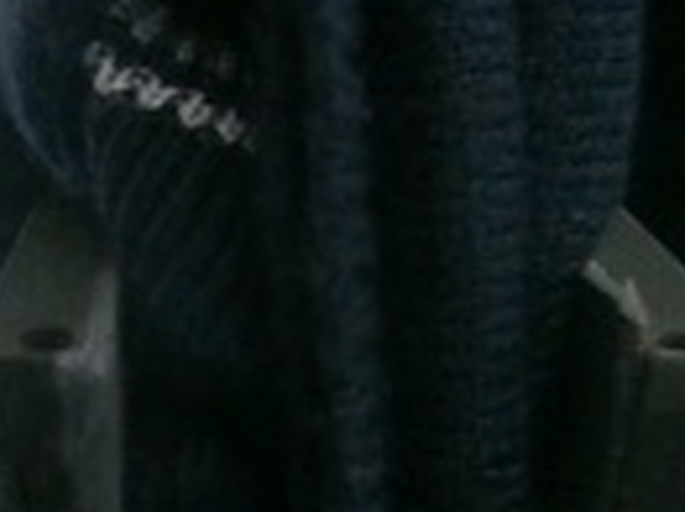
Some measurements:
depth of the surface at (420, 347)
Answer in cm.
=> about 9.0 centimetres
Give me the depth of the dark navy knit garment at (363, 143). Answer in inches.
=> about 3.5 inches
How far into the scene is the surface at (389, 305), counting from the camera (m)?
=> about 0.090 metres
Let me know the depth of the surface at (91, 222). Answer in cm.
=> about 10.2 centimetres
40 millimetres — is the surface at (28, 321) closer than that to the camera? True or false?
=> false
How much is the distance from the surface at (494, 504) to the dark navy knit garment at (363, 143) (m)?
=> about 0.030 metres
